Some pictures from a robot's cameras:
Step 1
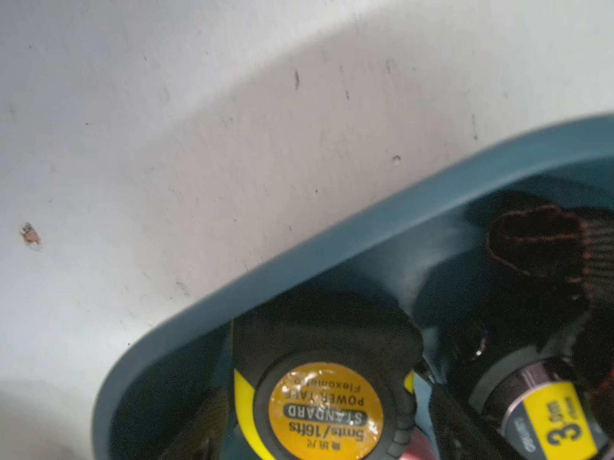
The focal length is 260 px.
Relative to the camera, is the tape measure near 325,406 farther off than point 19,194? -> No
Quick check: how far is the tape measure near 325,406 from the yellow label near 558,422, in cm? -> My estimate is 7.8 cm.
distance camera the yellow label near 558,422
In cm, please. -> It's 8.1 cm away.
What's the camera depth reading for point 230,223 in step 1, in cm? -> 11.6 cm.
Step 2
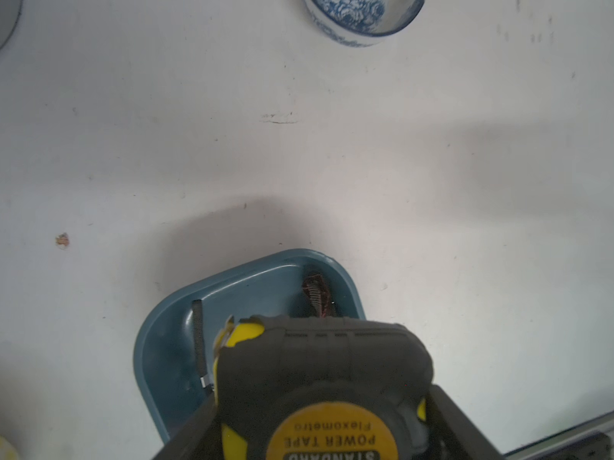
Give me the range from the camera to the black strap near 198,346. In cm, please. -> Roughly 22.6 cm.
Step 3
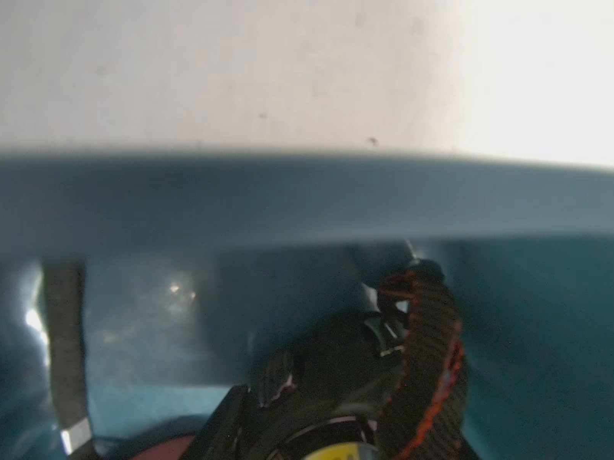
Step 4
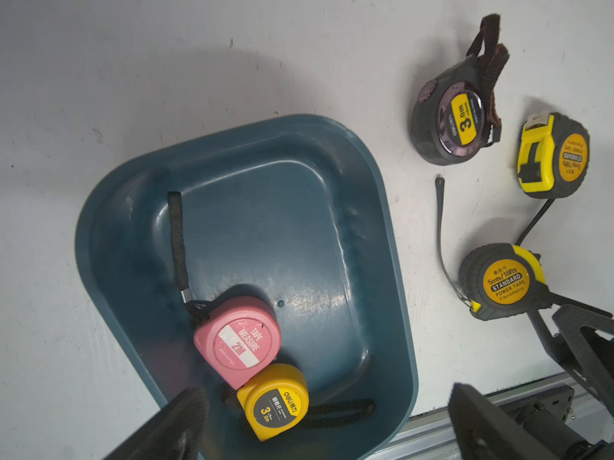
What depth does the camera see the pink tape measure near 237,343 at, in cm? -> The depth is 20.7 cm.
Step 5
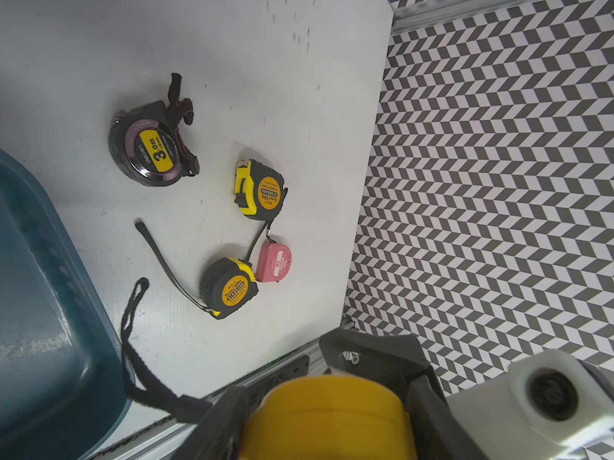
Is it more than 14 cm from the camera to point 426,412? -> No
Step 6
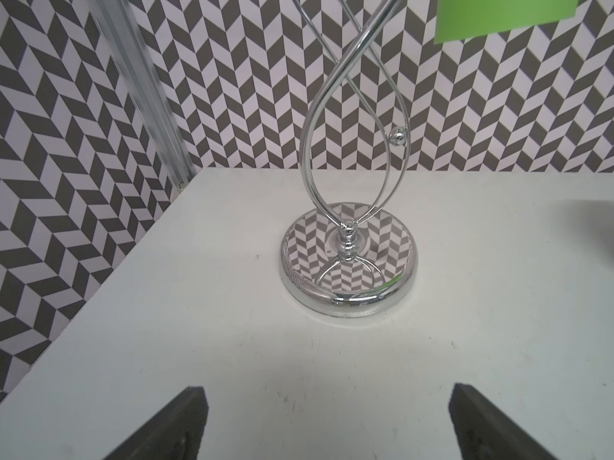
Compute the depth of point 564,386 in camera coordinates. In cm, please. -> I'd say 18.3 cm.
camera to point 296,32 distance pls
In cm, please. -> That's 35.6 cm.
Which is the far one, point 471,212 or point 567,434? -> Point 471,212 sits farther back.
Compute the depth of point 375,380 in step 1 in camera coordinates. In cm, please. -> Maybe 8.0 cm.
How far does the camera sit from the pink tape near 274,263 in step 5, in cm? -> It's roughly 44.5 cm from the lens.
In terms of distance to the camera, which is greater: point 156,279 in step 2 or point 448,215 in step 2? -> It would be point 448,215 in step 2.
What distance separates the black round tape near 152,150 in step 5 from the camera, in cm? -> It's roughly 24.7 cm from the lens.
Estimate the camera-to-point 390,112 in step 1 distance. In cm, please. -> It's 9.8 cm away.
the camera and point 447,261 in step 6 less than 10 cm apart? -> No
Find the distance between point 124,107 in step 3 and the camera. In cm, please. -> 7.1 cm, roughly.
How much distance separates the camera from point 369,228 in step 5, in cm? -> Approximately 74.0 cm.
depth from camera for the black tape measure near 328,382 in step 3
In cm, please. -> 7.4 cm from the camera.
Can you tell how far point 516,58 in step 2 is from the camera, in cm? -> Roughly 32.5 cm from the viewpoint.
